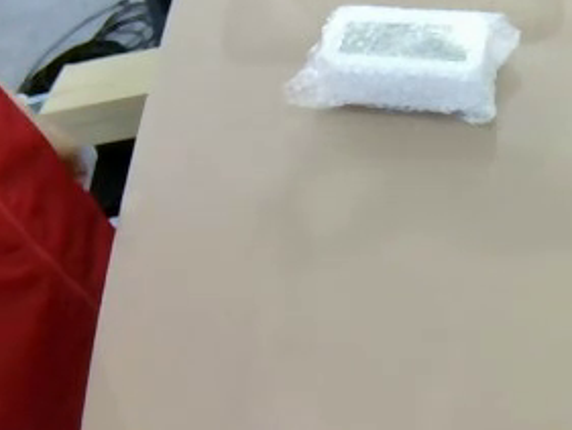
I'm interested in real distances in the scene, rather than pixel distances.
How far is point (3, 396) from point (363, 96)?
41.7cm

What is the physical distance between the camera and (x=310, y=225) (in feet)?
1.93

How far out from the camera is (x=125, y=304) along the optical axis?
1.938 ft

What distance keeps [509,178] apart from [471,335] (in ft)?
0.46

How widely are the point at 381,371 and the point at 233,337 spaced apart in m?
0.12

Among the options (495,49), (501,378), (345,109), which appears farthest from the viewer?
(345,109)

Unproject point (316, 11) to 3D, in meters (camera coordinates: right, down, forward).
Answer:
(0.027, -0.206, 0.732)

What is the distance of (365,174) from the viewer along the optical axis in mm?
605

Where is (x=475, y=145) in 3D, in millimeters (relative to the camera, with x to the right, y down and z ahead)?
(155, -58, 595)

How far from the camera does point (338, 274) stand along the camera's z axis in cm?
55.9

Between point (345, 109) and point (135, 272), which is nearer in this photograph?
point (135, 272)

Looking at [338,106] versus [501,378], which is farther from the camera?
[338,106]

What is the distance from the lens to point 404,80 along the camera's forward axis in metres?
0.59

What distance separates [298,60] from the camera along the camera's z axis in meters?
0.70

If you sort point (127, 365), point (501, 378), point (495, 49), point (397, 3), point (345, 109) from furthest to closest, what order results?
point (397, 3), point (345, 109), point (495, 49), point (127, 365), point (501, 378)

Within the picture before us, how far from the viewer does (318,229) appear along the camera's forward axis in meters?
0.58

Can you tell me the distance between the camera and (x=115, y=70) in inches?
70.54

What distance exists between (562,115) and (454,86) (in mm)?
100

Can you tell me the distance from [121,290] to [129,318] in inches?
1.14

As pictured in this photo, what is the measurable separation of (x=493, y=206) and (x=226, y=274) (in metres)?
0.22

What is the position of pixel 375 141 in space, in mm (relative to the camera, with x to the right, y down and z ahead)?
(75, -62, 621)

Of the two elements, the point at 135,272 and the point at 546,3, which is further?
the point at 546,3

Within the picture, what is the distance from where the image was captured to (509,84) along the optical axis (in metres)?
0.62
